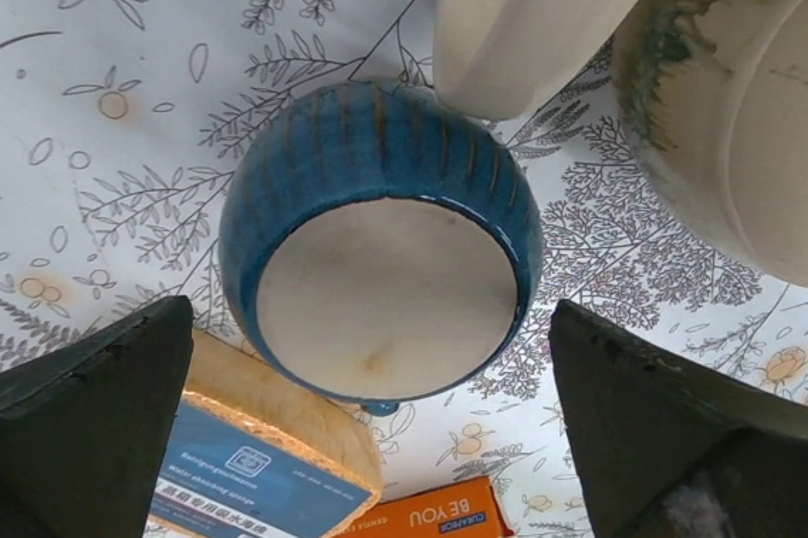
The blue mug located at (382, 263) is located 17 mm from the end effector's fingertips.
